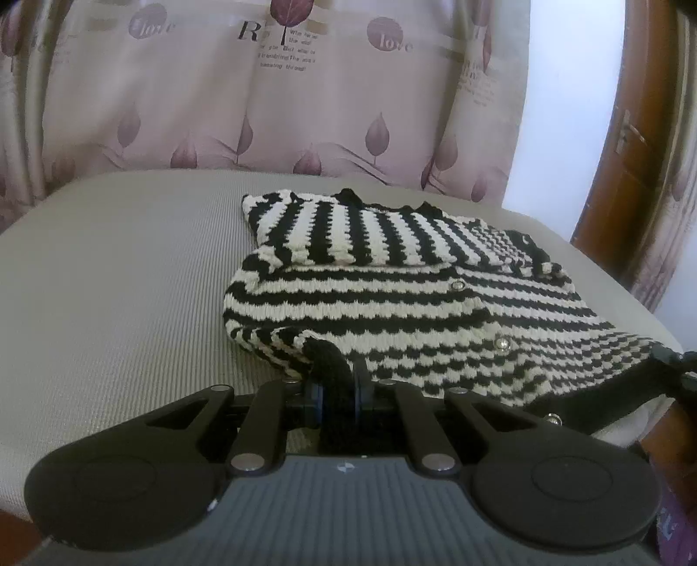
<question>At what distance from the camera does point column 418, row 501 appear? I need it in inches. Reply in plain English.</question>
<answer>1.9 inches.</answer>
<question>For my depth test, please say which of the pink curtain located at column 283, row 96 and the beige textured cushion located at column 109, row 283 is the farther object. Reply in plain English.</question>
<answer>The pink curtain is the farther one.</answer>
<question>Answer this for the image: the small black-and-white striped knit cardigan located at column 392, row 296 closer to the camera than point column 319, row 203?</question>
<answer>Yes.</answer>
